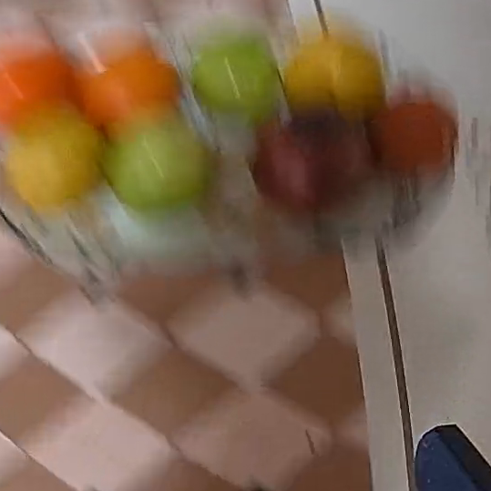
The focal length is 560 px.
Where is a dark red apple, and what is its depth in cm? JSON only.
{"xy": [313, 158], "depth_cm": 26.5}
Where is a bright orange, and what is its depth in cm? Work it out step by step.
Position in the image: (136, 84)
Edge pixels: (82, 103), (174, 69)
Apparent size = √((174 − 82)² + (103 − 69)²) = 98 px
True size ≈ 5.8 cm
Depth = focal length × true size / apparent size = 560 × 5.8 / 98 = 33.1 cm
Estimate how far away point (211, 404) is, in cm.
29.1
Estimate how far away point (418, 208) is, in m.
0.31
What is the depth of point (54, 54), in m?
0.30
